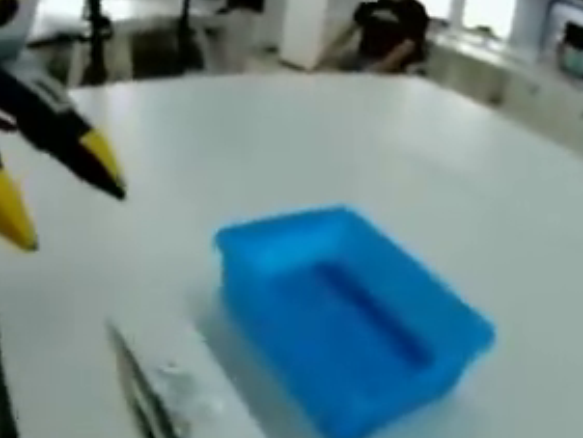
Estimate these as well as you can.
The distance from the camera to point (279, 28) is 454.8 cm.
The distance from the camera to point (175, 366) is 26.2 cm.
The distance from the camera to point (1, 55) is 21.7 cm.
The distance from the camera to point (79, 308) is 28.9 cm.
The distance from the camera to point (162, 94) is 76.2 cm.
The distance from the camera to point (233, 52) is 235.5 cm.
